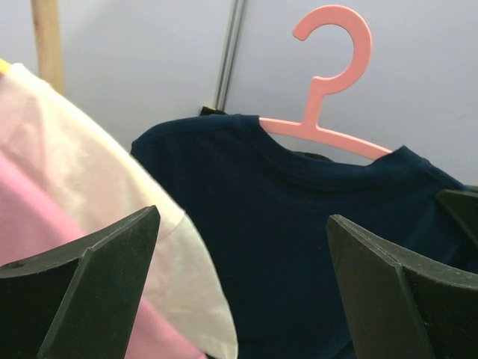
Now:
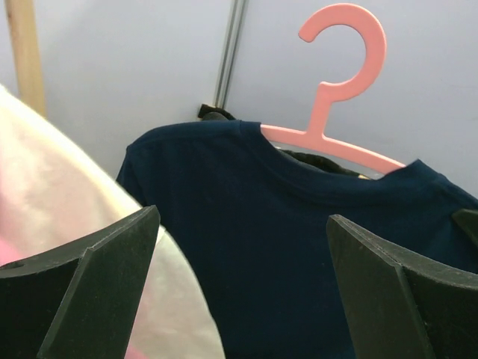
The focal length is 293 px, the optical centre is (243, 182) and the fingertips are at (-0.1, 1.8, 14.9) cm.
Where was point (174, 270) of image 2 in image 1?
[191, 250]
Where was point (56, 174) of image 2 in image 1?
[92, 160]
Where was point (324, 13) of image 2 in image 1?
[315, 13]
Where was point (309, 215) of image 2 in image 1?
[307, 201]
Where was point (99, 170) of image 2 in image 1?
[130, 158]
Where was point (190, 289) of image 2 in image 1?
[204, 268]
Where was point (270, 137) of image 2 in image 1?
[269, 129]
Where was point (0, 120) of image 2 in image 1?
[46, 113]
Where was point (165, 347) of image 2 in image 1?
[181, 326]
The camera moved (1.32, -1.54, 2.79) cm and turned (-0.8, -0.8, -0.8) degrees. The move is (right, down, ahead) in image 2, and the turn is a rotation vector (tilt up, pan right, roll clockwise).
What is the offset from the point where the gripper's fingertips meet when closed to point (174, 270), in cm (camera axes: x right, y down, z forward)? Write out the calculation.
In image 1: (191, 250)
Lens distortion: small
Corrected for the turn = (191, 250) rotated by (0.8, 0.8, 0.8) degrees = (194, 245)
Shift in y = 245 - 270 = -25 px
Pixels from centre = 245 - 182 = 63 px
Depth = (focal length * move down - pixels from centre * move ahead) / shift = (293 * (-1.54) - 63 * 2.79) / (-25) = (-451.22 - 175.77) / (-25) = -626.99 / (-25) = 25.1 cm
Right of the camera = (x - centre x) * depth / focal length = (174 - 243) * 25.1 / 293 = -5.9 cm
Down from the camera = (y - centre y) * depth / focal length = (270 - 182) * 25.1 / 293 = 7.5 cm
Offset = (right, down, depth) - fingertips = (-5.9, 7.5, 25.1) - (-0.1, 1.8, 14.9) = (-5.8, 5.7, 10.2) cm
Between the fingers? no
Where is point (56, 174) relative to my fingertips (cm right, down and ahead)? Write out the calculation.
In image 1: (92, 160)
Lens distortion: small
Corrected for the turn = (92, 160) rotated by (0.8, 0.8, 0.8) degrees = (97, 154)
Shift in x = 97 - 56 = 41 px
Pixels from centre = 97 - 243 = -146 px
Depth = (focal length * move right - pixels from centre * move ahead) / shift = (293 * 1.32 - (-146) * 2.79) / 41 = (386.76 - (-407.34)) / 41 = 794.1 / 41 = 19.4 cm
Right of the camera: about -12.6 cm
Down from the camera: about -0.5 cm
Offset = (right, down, depth) - fingertips = (-12.6, -0.5, 19.4) - (-0.1, 1.8, 14.9) = (-12.5, -2.3, 4.5) cm
Between the fingers? no
